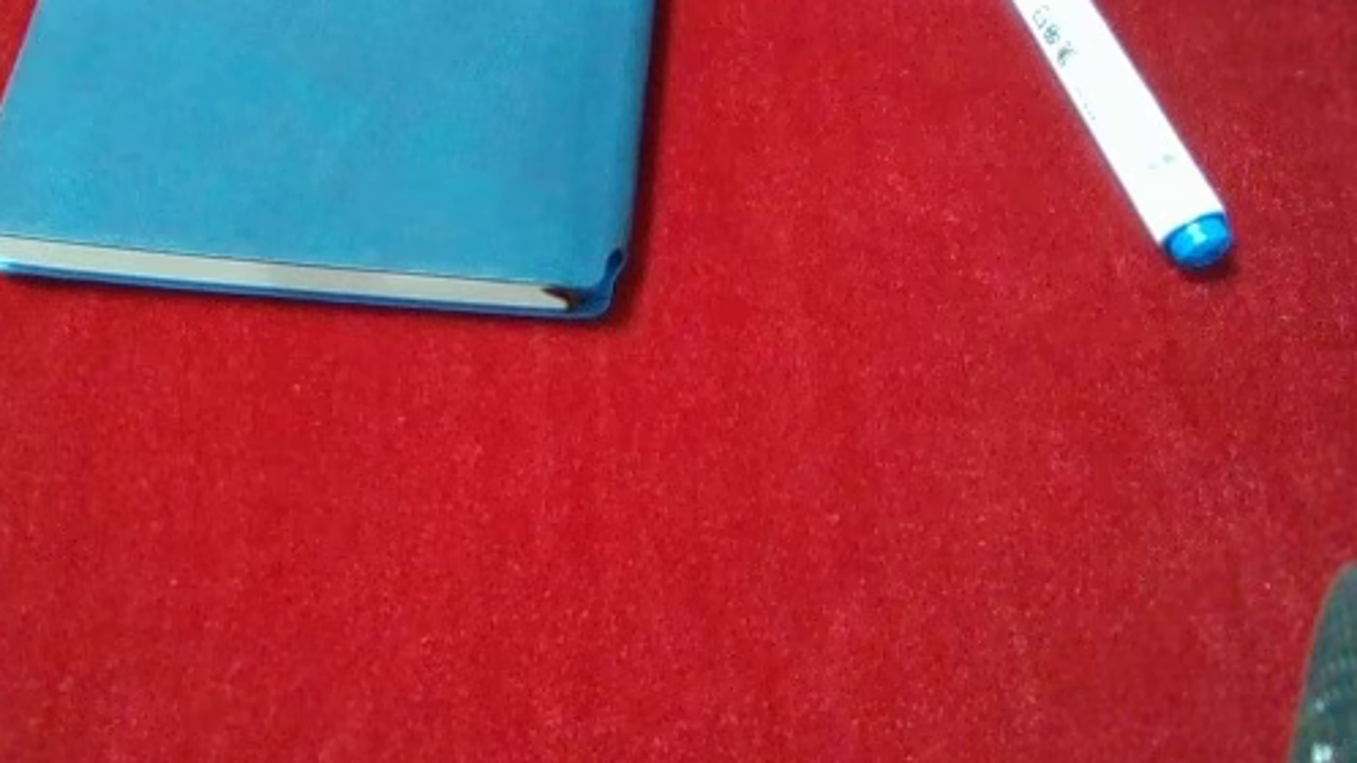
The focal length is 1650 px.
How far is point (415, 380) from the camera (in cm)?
37.4
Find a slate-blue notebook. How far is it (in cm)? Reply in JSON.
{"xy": [331, 61], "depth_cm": 40.1}
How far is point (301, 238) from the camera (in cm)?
37.5
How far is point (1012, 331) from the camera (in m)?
0.38
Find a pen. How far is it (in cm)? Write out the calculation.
Location: (1132, 129)
Opposite edges: (1050, 61), (1107, 25)
Size in pixels = √((1107 - 1050)² + (61 - 25)²) = 67 px
True size ≈ 1.5 cm
Distance = focal length · true size / size in pixels = 1650 · 1.5 / 67 = 36.9 cm
